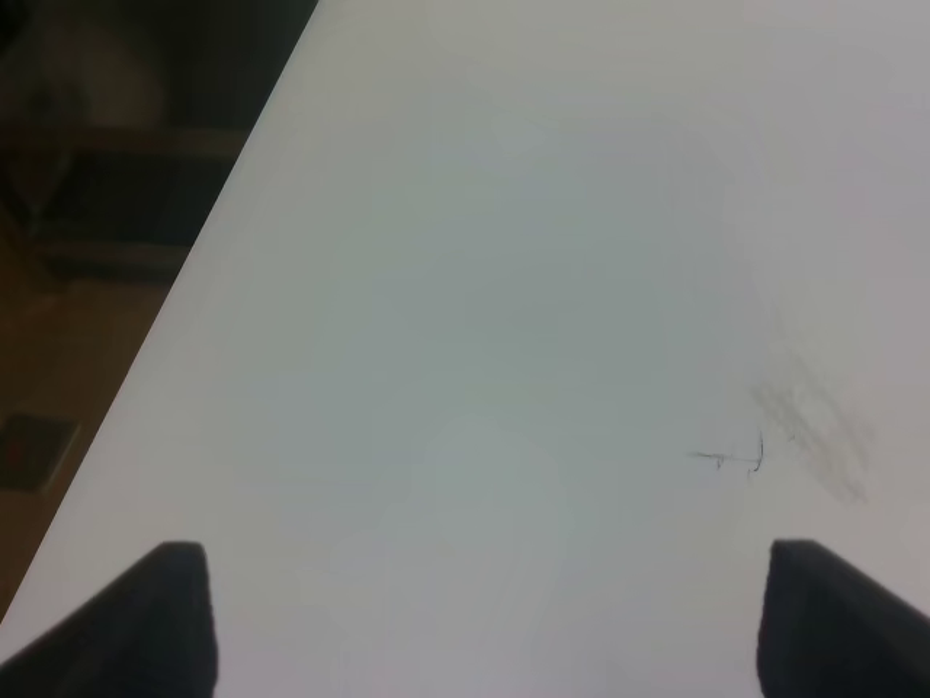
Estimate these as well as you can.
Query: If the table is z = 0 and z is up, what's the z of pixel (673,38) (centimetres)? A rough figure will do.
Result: 0 cm
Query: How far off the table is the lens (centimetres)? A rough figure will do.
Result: 35 cm
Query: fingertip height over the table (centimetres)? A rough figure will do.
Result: 23 cm
